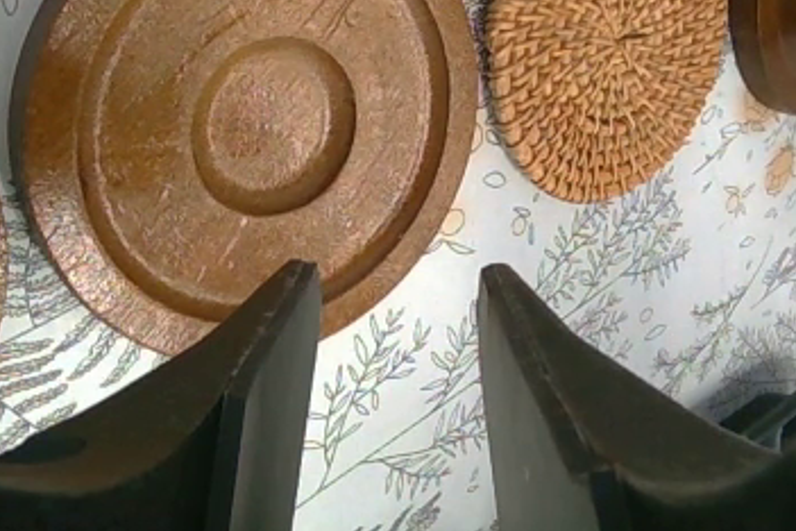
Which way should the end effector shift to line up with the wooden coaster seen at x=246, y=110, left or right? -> left
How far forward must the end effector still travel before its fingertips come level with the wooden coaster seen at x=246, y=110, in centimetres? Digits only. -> 5.1
